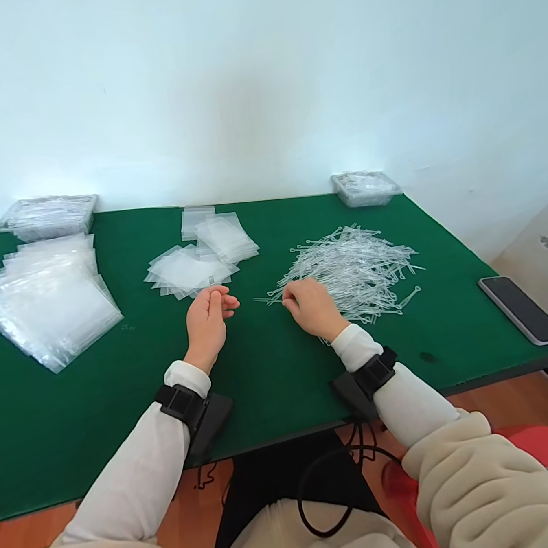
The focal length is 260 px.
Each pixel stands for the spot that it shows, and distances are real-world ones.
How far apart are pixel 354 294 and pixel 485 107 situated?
80.1cm

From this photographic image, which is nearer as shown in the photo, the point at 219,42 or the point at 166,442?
the point at 166,442

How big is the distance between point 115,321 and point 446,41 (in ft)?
4.164

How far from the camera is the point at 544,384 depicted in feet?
3.776

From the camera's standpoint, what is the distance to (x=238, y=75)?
807 millimetres

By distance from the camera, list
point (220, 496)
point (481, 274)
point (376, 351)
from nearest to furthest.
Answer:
point (376, 351) → point (220, 496) → point (481, 274)

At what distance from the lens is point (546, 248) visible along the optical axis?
3.867ft

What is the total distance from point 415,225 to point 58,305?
0.784m

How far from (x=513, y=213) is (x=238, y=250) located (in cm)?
114.2

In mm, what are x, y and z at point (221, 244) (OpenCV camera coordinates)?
(-122, -70, 595)

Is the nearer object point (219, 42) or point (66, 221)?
point (66, 221)

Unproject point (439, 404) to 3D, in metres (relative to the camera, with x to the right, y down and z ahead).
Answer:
(0.223, 0.176, 0.344)

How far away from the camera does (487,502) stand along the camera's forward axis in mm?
238

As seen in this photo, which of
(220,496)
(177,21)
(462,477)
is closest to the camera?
(462,477)

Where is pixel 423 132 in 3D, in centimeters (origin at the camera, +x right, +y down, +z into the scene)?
(60.0, -56.9, 102.4)

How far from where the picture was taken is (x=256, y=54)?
0.785 meters

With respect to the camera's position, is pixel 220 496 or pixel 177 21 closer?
pixel 220 496

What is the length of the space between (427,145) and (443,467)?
1.131 m

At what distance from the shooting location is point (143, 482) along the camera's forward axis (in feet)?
0.877

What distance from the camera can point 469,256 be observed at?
1.969 feet

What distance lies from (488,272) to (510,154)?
48.8 cm

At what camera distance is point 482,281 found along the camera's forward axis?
1.816 ft

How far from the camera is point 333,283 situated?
21.19 inches
